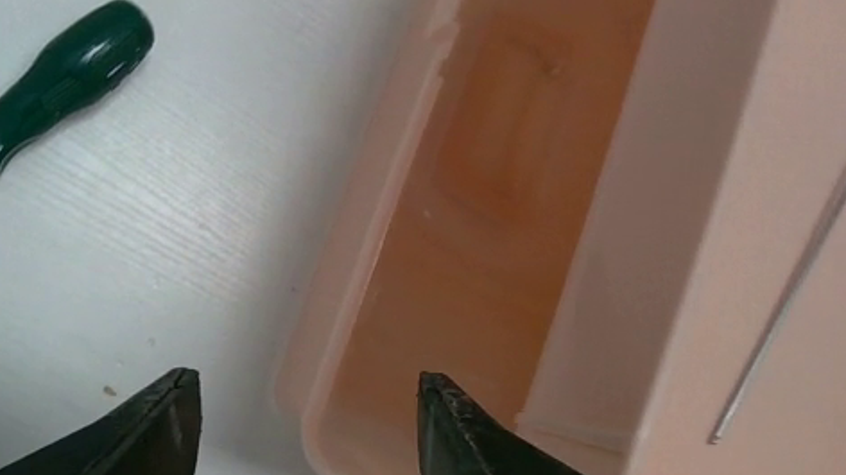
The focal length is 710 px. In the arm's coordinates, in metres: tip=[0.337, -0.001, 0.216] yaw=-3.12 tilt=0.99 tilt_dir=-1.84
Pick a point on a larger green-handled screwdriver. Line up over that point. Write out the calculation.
Larger green-handled screwdriver: pixel (61, 85)
Going straight down, the gripper lands at: (157, 359)
Offset right in the image: about -0.045 m
Offset up in the image: about 0.118 m
Image right, in the arm's axes = (cos(yaw), sin(yaw)) = (cos(-3.12), sin(-3.12)) = (-1.000, -0.022)
Image up, in the arm's axes = (-sin(yaw), cos(yaw)) = (0.022, -1.000)
Move = offset right * image right + offset up * image up = -0.045 * (-1.000, -0.022) + 0.118 * (0.022, -1.000) = (0.048, -0.117) m
New position = tip + move = (0.337, -0.001) + (0.048, -0.117) = (0.385, -0.118) m
Distance to move = sqrt(0.048^2 + (-0.117)^2) = 0.126 m
Lined up before the move (within 0.02 m)? 0.126 >= 0.02, so no
